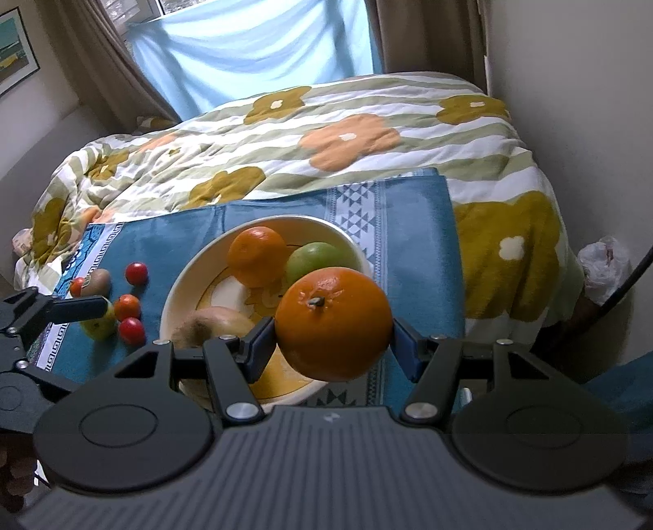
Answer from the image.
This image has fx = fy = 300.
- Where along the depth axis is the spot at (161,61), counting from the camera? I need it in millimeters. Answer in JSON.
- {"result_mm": 1300}
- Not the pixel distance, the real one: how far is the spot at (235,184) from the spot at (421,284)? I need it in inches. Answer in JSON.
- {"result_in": 26.7}
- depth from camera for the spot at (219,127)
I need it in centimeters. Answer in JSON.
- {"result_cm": 112.9}
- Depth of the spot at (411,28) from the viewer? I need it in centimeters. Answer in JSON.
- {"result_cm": 103.3}
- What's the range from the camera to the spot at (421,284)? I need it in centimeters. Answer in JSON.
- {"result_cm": 25.4}
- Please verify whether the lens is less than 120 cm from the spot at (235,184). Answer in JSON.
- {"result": true}
